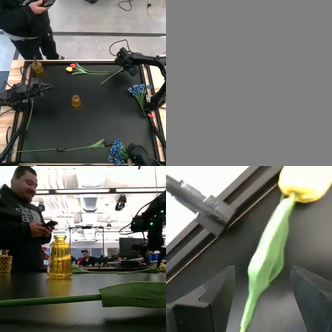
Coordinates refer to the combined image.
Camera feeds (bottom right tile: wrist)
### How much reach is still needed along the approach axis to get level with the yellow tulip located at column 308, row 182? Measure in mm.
about 20 mm

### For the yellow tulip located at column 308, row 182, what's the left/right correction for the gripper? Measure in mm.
right 29 mm

